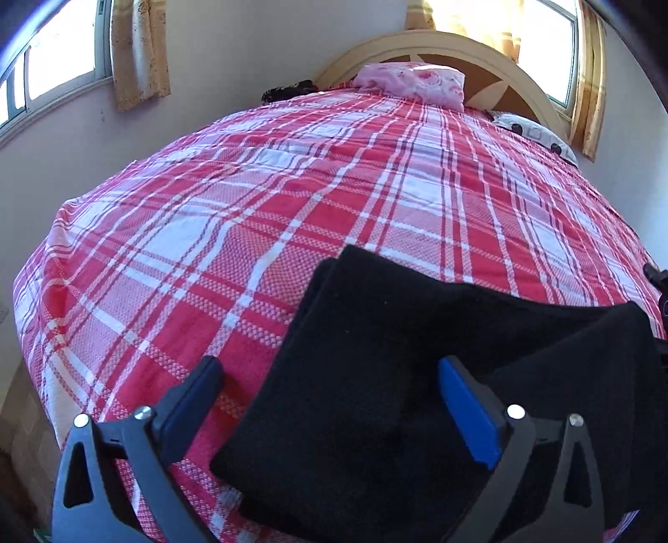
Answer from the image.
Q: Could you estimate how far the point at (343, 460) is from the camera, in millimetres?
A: 78
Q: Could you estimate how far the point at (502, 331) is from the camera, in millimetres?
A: 103
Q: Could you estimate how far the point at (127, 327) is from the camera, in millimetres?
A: 119
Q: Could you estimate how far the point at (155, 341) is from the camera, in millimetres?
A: 116
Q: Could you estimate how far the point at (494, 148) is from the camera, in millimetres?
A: 470
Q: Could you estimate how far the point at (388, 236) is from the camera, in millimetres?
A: 177
